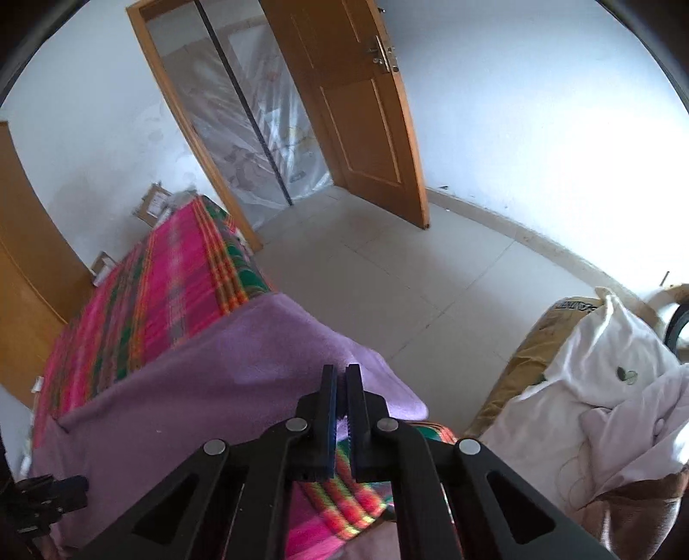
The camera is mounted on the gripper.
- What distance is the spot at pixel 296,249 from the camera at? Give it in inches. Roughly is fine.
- 61 in.
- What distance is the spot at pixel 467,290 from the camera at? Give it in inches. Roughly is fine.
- 39 in.
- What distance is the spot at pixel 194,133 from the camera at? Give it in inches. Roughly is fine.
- 42 in.
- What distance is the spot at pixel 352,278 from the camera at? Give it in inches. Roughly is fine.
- 48 in.
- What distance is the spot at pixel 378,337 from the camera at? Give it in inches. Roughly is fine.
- 39 in.
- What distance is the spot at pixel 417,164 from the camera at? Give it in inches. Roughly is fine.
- 41 in.
